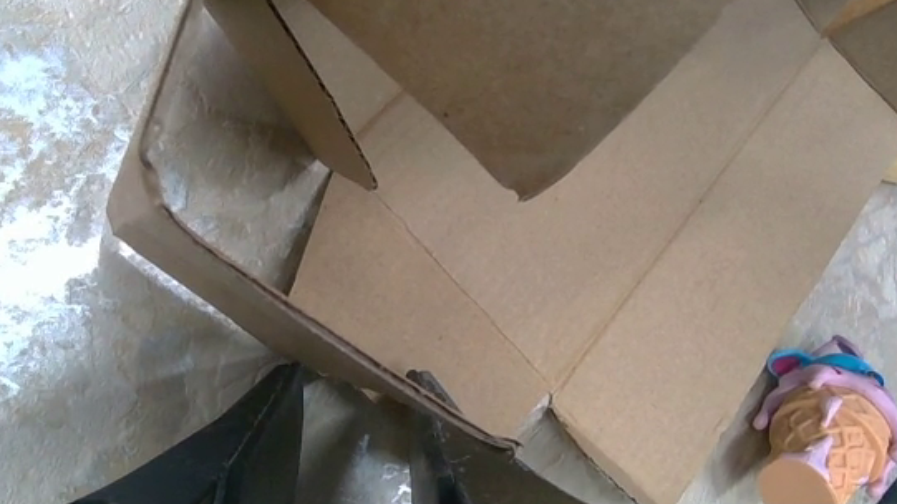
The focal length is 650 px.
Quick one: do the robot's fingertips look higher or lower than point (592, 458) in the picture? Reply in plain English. In the picture, the robot's fingertips appear higher than point (592, 458).
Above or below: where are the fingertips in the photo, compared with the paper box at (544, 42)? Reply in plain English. The fingertips appear below the paper box at (544, 42) in the photo.
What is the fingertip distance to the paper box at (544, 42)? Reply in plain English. Straight-line range from the fingertips to the paper box at (544, 42): 9.7cm.
